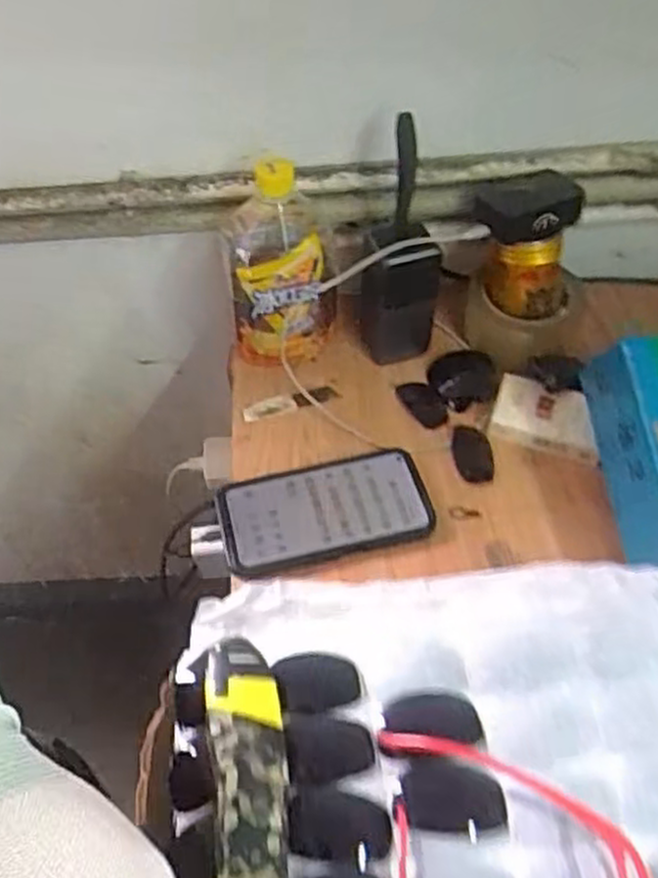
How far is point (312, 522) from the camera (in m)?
0.600
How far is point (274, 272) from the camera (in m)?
0.627
